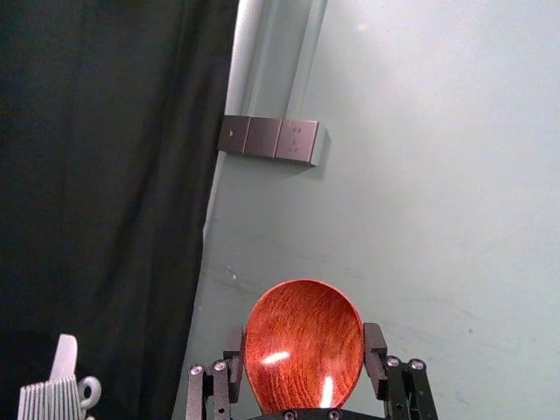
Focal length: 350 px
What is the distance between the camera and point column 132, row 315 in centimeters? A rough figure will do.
approximately 84 cm

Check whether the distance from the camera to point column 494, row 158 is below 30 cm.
nope

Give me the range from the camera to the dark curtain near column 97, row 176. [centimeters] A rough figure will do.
approximately 73 cm

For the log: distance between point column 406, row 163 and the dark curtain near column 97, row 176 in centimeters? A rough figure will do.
approximately 63 cm

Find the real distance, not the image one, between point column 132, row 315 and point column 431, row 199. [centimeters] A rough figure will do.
approximately 72 cm

